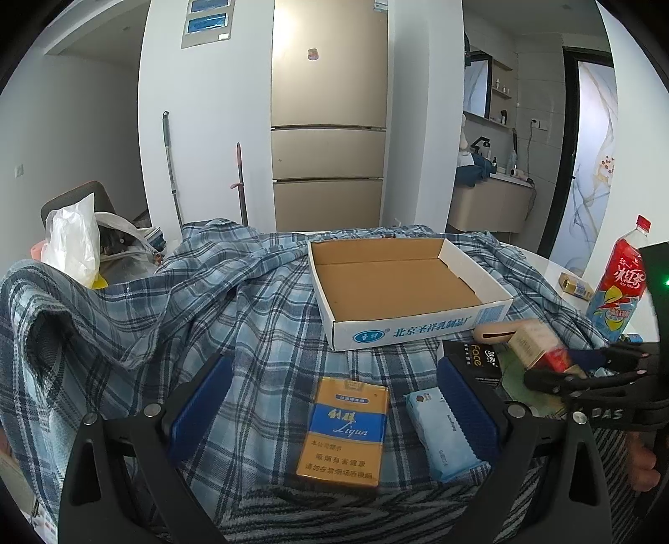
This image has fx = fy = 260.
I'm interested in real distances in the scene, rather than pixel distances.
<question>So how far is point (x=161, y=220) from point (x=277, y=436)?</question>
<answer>6.0 feet</answer>
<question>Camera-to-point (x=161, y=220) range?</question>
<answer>4.8 feet</answer>
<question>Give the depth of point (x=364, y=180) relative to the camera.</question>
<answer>3.8 feet</answer>
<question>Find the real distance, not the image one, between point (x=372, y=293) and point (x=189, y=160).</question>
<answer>5.2 feet</answer>
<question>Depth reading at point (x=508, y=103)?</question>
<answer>4.5 feet</answer>
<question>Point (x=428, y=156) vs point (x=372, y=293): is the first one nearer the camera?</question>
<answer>Nope</answer>
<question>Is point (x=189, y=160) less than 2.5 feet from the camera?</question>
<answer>Nope</answer>
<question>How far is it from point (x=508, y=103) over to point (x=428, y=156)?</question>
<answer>4.2 feet</answer>
